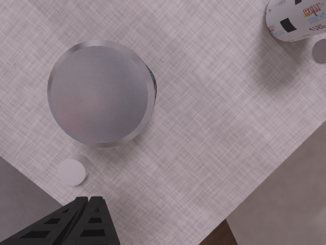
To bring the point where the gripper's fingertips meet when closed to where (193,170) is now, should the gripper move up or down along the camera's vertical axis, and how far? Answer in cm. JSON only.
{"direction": "down", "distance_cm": 2.1}

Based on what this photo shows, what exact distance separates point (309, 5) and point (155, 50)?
0.461ft

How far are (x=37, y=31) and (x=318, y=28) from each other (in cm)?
26.3

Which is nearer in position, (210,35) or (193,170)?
(210,35)

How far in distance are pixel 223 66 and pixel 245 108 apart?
2.09 inches

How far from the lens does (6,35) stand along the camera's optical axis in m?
0.256

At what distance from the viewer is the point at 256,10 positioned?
256 millimetres

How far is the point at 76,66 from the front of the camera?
0.144 metres

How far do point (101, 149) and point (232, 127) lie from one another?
0.150 meters

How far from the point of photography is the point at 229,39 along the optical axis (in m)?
0.260

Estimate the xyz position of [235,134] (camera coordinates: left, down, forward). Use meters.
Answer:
(-0.082, 0.014, 0.278)

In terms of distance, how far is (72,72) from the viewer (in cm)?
14.5

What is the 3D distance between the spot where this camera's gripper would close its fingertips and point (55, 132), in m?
0.195

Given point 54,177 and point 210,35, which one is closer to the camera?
point 210,35

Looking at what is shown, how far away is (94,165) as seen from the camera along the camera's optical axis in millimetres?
281

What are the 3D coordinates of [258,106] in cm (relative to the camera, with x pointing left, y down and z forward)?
(-10.7, -1.7, 27.3)

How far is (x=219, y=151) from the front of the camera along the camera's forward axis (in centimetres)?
28.1

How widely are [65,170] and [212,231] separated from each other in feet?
3.808

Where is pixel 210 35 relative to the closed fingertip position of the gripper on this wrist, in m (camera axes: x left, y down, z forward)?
(-0.080, -0.125, 0.157)

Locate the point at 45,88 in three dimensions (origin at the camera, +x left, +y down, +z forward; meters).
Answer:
(0.128, -0.037, 0.266)

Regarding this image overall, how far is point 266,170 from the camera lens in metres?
0.285

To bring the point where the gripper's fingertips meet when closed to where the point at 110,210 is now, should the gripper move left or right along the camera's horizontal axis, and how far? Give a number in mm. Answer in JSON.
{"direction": "left", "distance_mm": 31}

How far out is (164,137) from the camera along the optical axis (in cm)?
27.7

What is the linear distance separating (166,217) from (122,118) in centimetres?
18.7
